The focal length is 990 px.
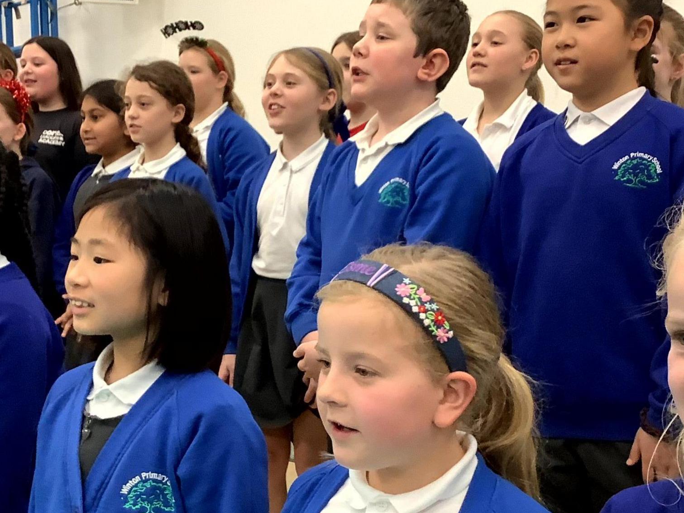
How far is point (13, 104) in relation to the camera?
149 inches

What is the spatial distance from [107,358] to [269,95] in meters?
1.67

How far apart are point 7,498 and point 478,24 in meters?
3.14

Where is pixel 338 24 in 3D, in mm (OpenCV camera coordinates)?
(-18, -1285, 5451)

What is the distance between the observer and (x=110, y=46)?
692 centimetres

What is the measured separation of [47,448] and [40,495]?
0.26 ft

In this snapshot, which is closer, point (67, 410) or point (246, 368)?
point (67, 410)

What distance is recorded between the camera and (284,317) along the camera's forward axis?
2542mm

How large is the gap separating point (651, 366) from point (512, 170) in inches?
19.4

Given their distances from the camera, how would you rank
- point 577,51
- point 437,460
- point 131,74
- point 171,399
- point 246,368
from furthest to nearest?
1. point 131,74
2. point 246,368
3. point 577,51
4. point 171,399
5. point 437,460

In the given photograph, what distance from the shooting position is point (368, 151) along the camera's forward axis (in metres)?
2.30

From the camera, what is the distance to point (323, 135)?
3283 mm

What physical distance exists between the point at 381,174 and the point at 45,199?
73.9 inches

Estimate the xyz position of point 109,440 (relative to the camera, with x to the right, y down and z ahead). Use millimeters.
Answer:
(-383, 303, 1614)

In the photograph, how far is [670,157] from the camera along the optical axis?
1.89 m

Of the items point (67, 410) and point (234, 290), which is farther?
point (234, 290)

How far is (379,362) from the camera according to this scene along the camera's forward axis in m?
1.33

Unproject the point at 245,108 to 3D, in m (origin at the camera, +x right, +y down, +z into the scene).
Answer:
(-0.59, -0.90, 5.95)

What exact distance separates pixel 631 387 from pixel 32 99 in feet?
11.1

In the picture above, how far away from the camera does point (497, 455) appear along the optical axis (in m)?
1.42

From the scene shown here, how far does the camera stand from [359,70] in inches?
90.9

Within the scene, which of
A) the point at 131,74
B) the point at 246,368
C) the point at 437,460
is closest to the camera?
the point at 437,460

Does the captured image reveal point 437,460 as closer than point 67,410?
Yes
